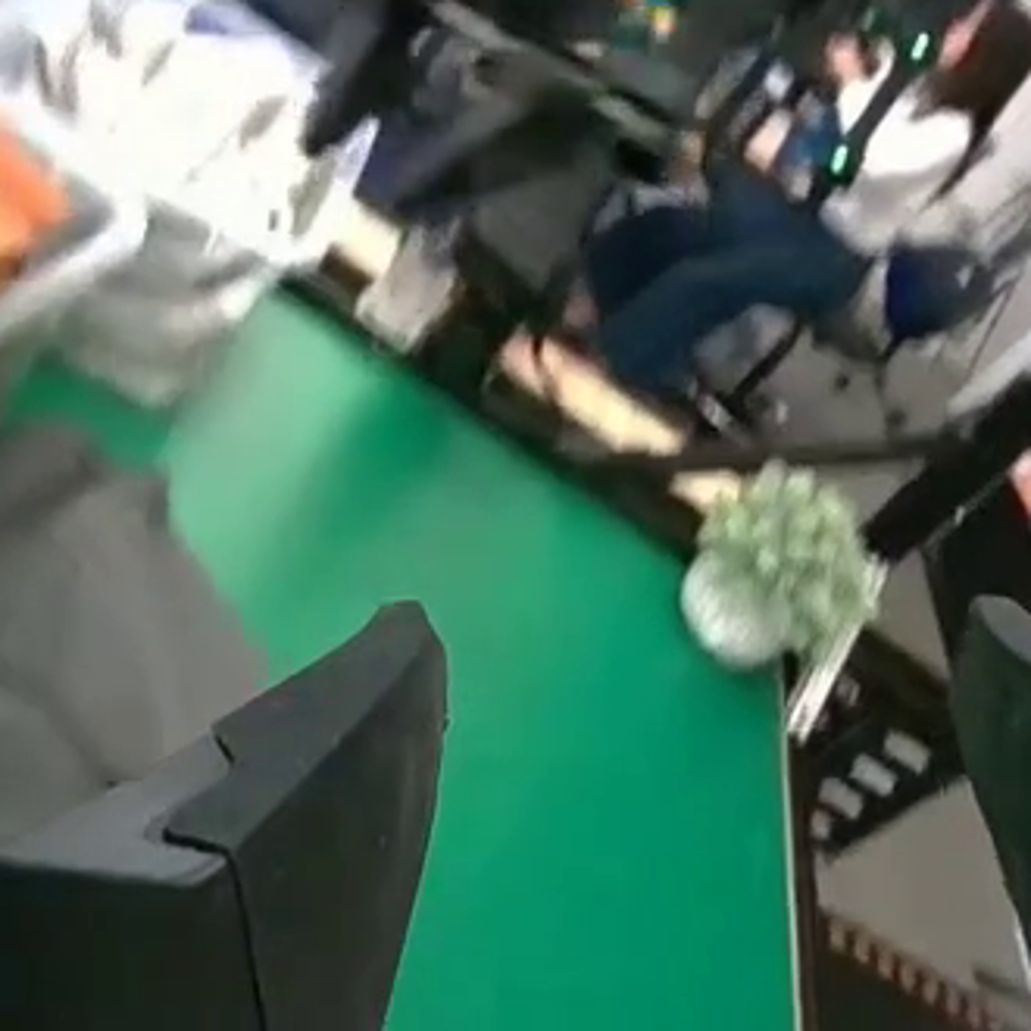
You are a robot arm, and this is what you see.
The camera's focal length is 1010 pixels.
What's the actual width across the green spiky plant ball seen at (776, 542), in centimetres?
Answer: It measures about 11.1cm.
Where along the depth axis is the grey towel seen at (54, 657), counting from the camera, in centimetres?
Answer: About 45.3cm from the camera.
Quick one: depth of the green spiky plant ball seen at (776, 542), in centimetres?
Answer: Around 83.9cm.
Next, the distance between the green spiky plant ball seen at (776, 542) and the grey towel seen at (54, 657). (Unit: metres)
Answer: Best guess: 0.550m.
